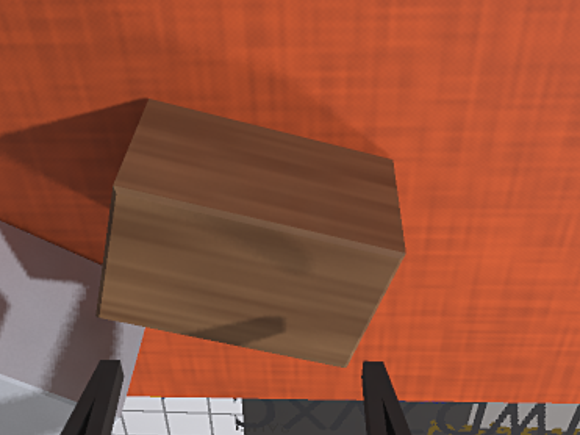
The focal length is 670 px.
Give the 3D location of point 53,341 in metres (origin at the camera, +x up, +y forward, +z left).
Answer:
(-0.033, 0.182, 0.064)

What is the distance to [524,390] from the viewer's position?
0.24 metres

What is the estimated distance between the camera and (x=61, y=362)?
179mm

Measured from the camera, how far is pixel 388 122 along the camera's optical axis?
171mm

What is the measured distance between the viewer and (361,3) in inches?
5.94

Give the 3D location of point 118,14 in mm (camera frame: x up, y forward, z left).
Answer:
(48, 155, 41)

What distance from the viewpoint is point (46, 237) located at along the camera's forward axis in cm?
20.2

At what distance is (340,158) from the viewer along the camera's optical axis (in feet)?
0.56

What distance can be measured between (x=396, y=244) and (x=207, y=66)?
0.06m

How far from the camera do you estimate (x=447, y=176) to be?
181 mm

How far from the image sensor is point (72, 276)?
19.9 cm
